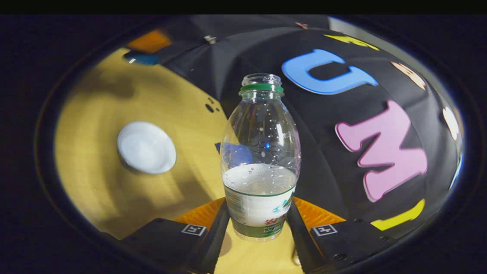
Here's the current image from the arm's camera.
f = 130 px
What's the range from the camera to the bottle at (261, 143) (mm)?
85 millimetres
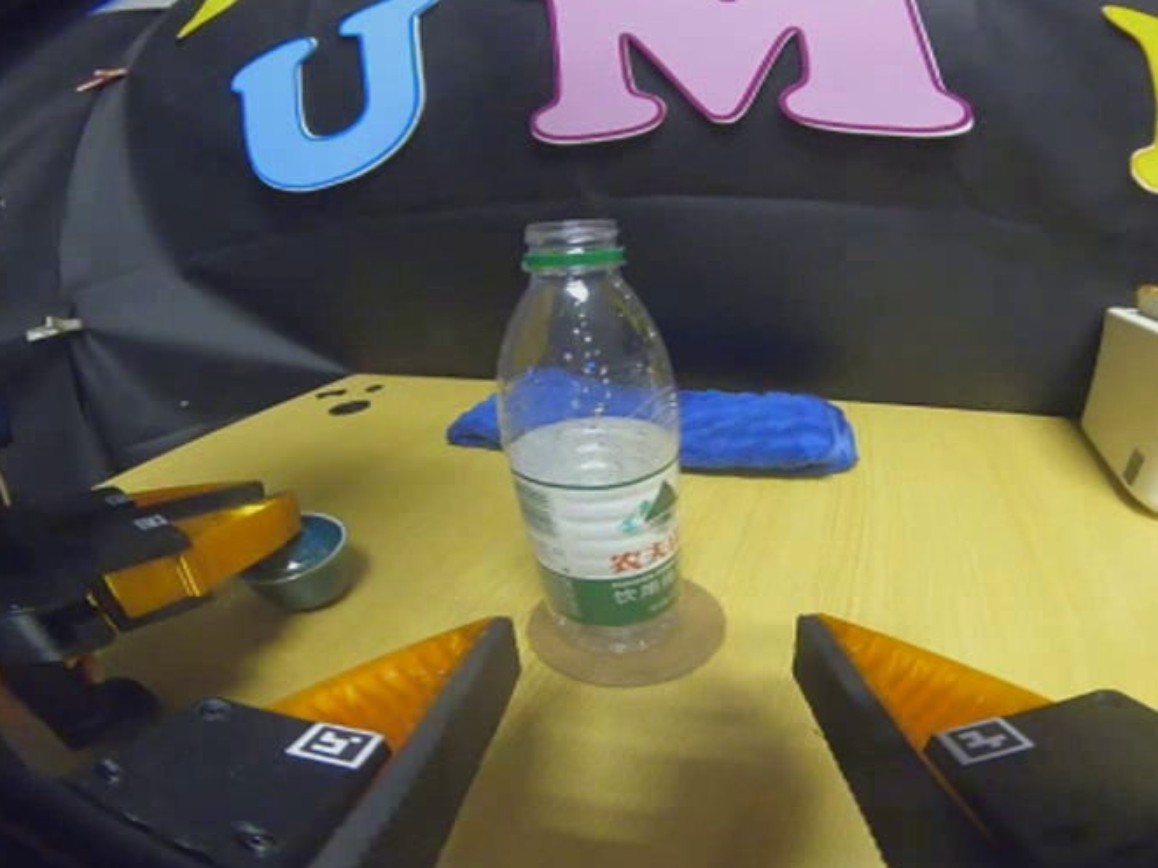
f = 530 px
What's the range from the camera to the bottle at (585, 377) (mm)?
165 millimetres
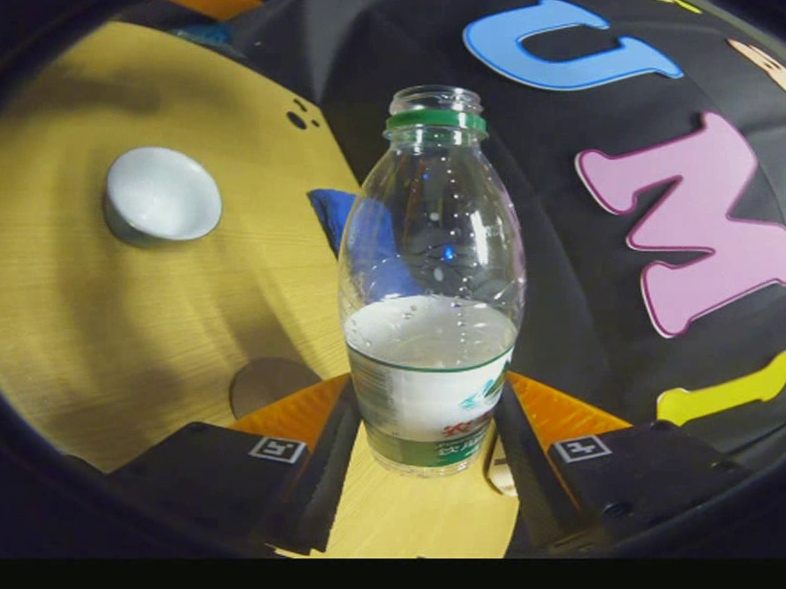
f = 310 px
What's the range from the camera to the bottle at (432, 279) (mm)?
87 millimetres
